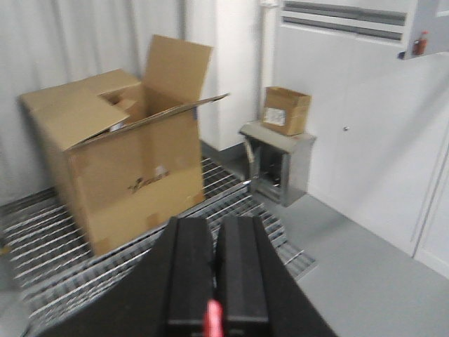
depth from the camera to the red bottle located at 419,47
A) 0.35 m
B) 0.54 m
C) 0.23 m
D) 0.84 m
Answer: D) 0.84 m
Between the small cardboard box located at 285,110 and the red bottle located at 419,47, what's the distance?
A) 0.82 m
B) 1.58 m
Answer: A) 0.82 m
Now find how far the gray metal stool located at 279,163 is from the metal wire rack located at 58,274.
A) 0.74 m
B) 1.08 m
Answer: B) 1.08 m
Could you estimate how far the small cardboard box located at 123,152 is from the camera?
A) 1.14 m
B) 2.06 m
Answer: A) 1.14 m
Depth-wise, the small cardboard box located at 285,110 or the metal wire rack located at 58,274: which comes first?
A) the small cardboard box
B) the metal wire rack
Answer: B) the metal wire rack
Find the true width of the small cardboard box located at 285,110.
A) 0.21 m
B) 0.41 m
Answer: A) 0.21 m
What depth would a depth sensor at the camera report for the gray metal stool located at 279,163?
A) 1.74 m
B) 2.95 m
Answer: A) 1.74 m
